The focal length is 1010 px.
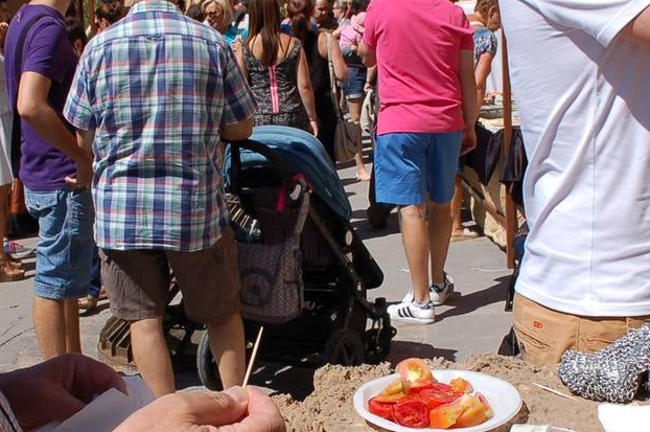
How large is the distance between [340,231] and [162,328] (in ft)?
3.71

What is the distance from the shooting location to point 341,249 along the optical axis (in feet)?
16.6

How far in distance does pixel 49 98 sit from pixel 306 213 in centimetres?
129

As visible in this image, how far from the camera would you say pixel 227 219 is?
414 cm

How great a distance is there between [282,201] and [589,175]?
2546 millimetres

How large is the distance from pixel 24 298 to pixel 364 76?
5812 mm

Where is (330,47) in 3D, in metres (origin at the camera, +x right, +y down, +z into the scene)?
(0.06, -1.78, 10.76)

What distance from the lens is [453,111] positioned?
240 inches

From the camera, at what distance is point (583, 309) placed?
7.73ft

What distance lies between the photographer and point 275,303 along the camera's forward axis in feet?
15.4

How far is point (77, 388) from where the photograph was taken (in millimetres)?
1710

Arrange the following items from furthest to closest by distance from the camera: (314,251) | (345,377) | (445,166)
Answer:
(445,166)
(314,251)
(345,377)

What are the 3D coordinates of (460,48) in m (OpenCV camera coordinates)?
(0.80, -1.00, 6.08)

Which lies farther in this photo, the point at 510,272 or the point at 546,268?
the point at 510,272

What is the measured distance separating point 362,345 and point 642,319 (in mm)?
2877

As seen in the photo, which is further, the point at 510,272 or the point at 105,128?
the point at 510,272

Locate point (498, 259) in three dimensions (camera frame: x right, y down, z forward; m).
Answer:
(1.31, 0.33, 7.72)

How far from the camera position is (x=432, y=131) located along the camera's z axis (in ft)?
19.8

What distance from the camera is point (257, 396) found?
141 cm

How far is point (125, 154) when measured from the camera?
3.96 meters

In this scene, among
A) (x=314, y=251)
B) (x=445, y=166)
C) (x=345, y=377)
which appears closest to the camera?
(x=345, y=377)

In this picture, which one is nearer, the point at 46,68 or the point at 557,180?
the point at 557,180

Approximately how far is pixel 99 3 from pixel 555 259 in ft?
21.7
